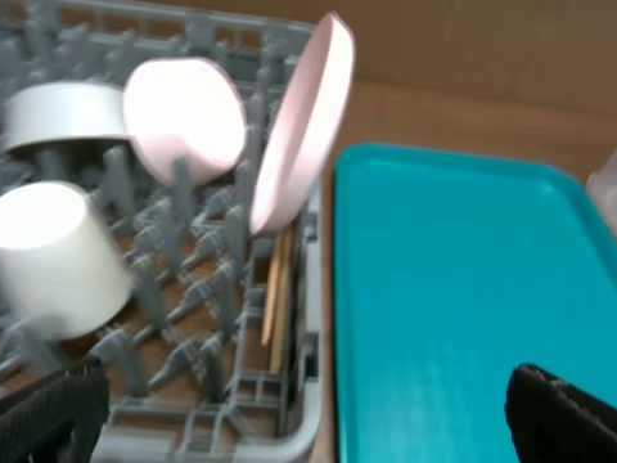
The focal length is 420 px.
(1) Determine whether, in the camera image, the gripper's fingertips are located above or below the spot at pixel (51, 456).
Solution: above
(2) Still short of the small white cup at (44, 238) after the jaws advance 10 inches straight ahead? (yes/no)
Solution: no
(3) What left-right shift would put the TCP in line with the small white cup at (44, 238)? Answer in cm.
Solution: left 15.3 centimetres
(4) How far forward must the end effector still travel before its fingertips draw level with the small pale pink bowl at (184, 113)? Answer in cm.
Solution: approx. 26.8 centimetres
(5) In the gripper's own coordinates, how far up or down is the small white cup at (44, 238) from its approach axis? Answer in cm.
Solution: down 3.6 centimetres
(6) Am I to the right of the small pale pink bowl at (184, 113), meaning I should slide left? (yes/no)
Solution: yes
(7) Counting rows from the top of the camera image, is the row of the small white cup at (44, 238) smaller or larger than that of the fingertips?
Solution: smaller
